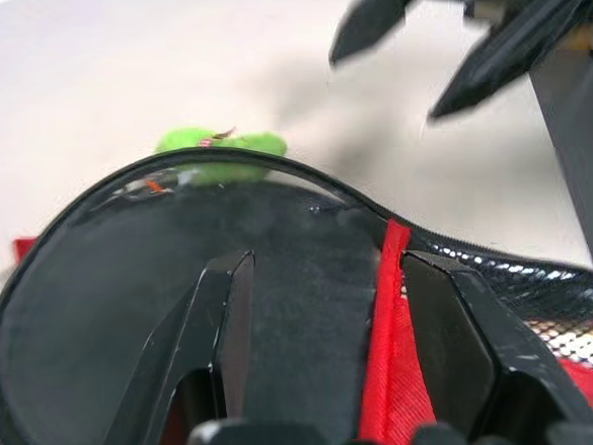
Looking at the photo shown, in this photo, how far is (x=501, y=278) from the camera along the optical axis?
0.190 meters

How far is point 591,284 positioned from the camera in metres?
0.180

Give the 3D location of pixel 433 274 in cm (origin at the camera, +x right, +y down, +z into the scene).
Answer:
(2.9, 1.1, 8.5)

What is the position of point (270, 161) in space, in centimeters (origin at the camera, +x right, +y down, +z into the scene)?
(-1.5, -3.6, 23.6)

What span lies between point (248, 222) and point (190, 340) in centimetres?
15.2

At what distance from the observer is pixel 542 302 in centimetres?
18.1

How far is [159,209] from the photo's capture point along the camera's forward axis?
215 mm

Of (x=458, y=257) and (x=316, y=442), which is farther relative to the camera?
(x=458, y=257)

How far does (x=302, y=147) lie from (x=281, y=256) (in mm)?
108

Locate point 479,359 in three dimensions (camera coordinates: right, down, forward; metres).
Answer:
(0.030, 0.023, 0.065)

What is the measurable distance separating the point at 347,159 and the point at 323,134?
35 mm

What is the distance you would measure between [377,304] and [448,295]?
0.112m

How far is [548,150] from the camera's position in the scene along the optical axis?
0.288 metres

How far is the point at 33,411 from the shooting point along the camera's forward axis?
0.464 ft

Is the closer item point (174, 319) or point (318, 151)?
point (174, 319)

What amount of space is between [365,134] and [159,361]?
10.33 inches

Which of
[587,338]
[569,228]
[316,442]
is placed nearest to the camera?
[316,442]

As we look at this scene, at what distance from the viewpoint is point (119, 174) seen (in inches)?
8.74

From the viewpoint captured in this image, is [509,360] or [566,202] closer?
[509,360]

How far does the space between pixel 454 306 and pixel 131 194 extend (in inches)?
7.43

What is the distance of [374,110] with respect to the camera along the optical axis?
32.1 cm

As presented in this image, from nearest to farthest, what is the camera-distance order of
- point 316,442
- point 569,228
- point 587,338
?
point 316,442, point 587,338, point 569,228

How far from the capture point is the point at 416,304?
0.095 meters
